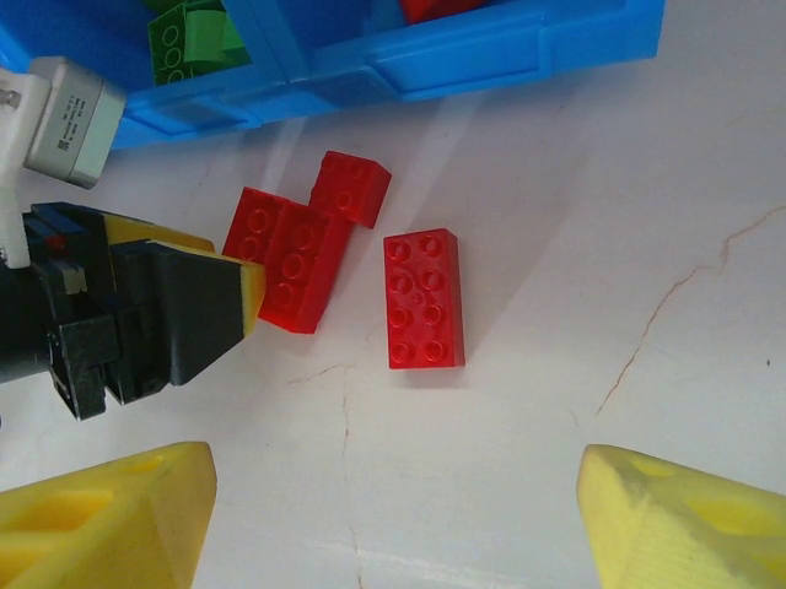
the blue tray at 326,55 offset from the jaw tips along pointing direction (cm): 17
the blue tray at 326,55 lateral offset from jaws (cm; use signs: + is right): -3
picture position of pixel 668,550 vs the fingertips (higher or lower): lower
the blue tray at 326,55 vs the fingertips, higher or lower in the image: higher
